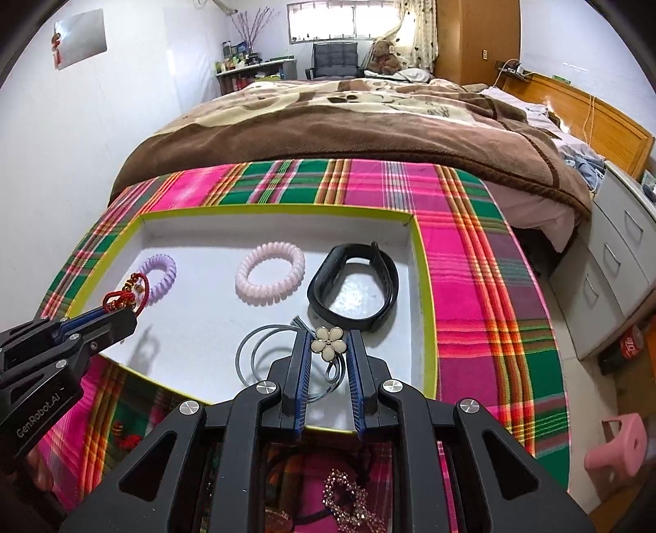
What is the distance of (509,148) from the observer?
516mm

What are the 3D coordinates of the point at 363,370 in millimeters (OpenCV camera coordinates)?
(14, 34, 86)

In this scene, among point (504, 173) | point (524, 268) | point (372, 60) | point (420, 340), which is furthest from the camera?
point (372, 60)

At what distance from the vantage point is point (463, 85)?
4.398ft

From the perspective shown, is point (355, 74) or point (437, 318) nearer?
point (437, 318)

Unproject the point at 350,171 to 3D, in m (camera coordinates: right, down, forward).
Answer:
(0.030, -0.127, 0.290)

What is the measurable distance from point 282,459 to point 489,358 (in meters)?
0.138

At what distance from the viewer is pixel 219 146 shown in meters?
0.588

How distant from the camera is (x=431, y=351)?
4.47 inches

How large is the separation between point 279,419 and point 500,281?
0.192 m

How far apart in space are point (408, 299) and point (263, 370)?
105 millimetres

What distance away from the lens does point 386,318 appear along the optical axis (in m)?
0.153

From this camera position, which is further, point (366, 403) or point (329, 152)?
point (329, 152)

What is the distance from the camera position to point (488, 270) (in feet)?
0.587

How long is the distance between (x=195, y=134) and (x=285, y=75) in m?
1.975

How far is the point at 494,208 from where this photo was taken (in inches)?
9.26

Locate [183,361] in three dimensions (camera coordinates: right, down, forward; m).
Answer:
(-0.096, 0.058, 0.144)

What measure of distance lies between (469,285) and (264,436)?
0.173 meters

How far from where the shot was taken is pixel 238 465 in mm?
43

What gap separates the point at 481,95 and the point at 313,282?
4.490ft

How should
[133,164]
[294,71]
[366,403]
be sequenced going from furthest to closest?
[294,71], [133,164], [366,403]

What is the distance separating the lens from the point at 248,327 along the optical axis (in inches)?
6.27

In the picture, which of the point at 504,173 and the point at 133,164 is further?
the point at 133,164
